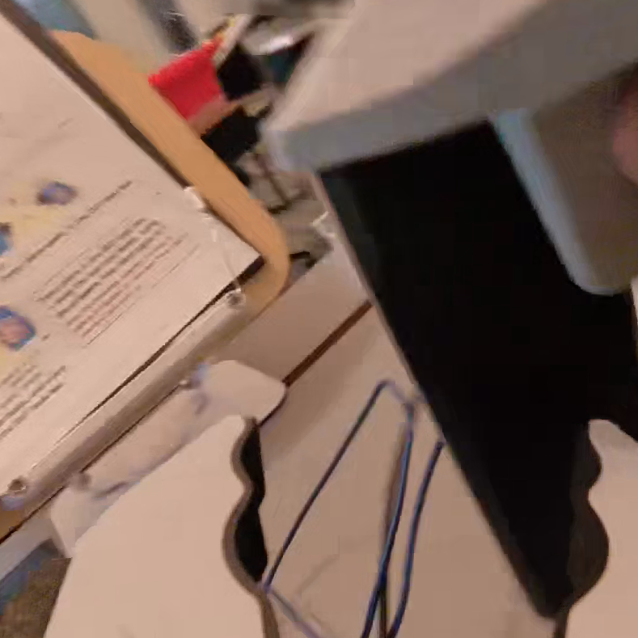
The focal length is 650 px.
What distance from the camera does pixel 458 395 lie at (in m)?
0.127

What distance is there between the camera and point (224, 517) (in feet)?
0.313

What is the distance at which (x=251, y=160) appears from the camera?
4.794m

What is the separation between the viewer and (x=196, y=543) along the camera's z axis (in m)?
0.090

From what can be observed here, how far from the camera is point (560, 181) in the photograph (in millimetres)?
102

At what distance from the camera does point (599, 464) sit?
0.330ft

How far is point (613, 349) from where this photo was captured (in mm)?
136
